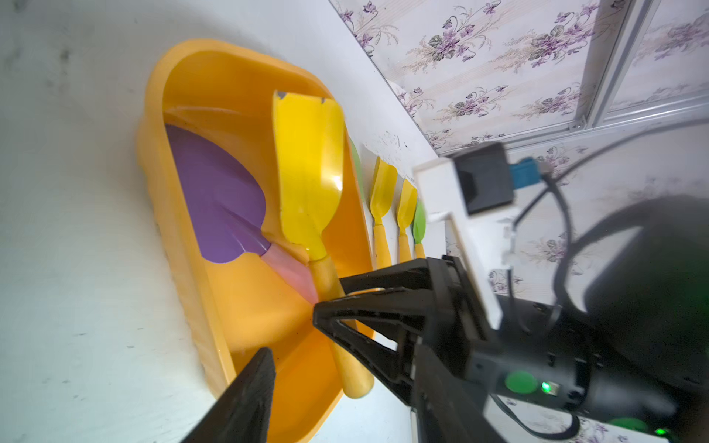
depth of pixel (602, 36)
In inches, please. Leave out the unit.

18.4

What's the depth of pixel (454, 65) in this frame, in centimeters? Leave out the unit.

53.3

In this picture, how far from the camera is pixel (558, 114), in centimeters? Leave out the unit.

67.9

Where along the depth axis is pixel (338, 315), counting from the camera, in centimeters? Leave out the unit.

16.0

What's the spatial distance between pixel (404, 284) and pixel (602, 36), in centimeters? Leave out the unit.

63.7

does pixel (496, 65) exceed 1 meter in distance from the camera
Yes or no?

no

